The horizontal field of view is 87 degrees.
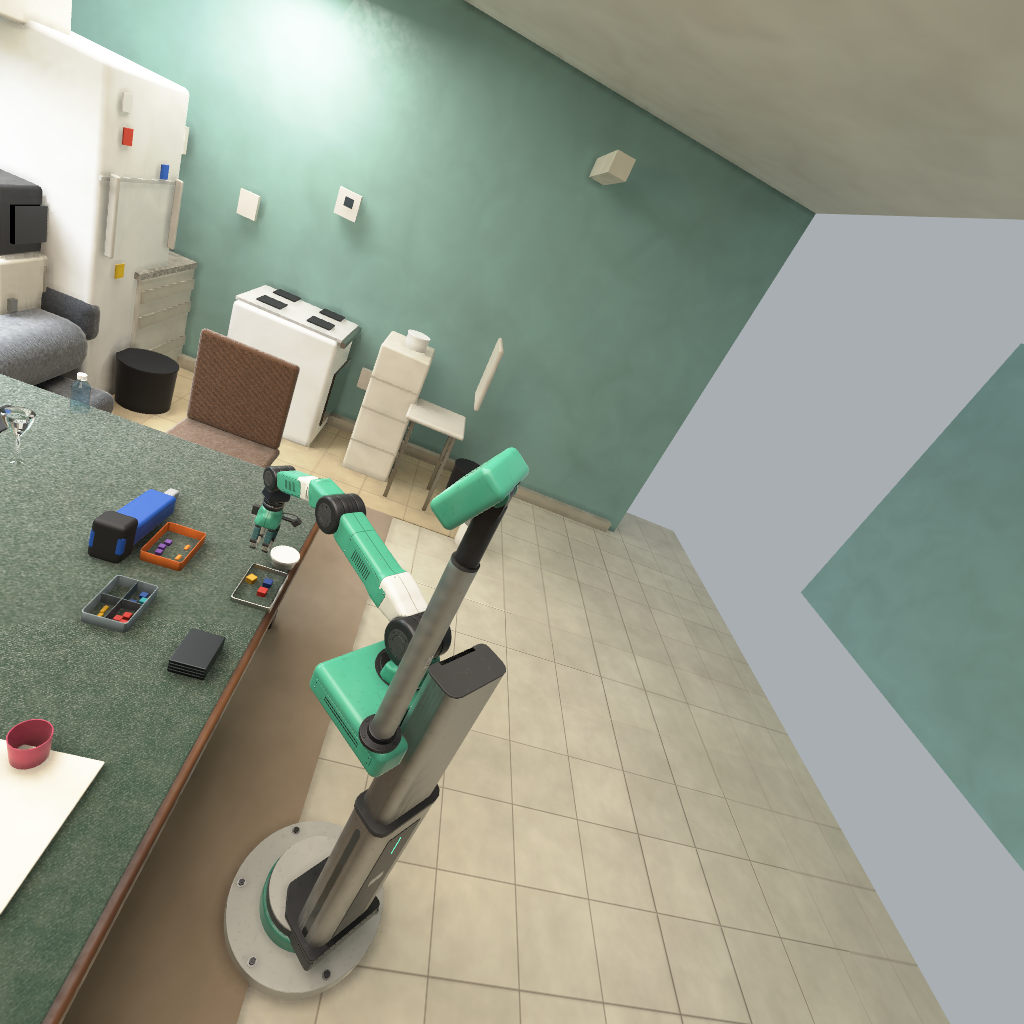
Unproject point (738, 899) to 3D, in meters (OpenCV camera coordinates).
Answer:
(1.024, 1.751, 2.440)

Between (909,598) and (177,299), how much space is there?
6511 millimetres

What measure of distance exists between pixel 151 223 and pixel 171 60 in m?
1.083

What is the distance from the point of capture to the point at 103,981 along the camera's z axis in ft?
4.614

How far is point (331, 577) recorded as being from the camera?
3.018 m

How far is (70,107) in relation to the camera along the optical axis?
8.426 feet

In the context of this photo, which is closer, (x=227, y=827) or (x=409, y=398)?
(x=227, y=827)

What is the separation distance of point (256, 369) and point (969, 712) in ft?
18.011

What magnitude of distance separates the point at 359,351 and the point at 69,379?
6.130 feet

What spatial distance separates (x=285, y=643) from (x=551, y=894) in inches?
61.10

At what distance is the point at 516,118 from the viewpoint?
11.769 ft

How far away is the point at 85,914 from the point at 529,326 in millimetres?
4050

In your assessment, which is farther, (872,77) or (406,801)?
(872,77)

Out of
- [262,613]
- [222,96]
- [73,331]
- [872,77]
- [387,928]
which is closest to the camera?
[262,613]

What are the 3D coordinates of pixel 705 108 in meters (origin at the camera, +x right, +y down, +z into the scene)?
(1.083, -2.259, 3.023)

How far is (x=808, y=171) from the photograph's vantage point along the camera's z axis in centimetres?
317.0

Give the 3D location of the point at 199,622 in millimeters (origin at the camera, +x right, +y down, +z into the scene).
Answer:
(-884, 313, 1527)

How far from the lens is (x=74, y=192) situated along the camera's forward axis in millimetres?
2737

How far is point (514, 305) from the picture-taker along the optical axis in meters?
4.169

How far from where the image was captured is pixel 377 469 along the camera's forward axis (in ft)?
13.373

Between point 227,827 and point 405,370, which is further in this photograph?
point 405,370

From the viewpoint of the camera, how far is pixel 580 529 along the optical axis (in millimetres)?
4963

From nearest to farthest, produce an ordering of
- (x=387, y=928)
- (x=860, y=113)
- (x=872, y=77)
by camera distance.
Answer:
(x=387, y=928)
(x=872, y=77)
(x=860, y=113)
